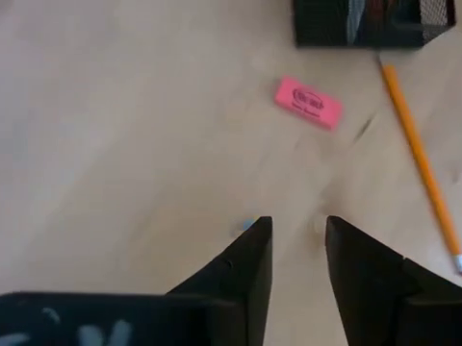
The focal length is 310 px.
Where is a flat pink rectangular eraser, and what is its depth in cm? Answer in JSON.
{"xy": [309, 102], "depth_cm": 23.0}
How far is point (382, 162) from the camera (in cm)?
24.4
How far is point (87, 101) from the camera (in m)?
0.201
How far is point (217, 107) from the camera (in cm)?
21.9
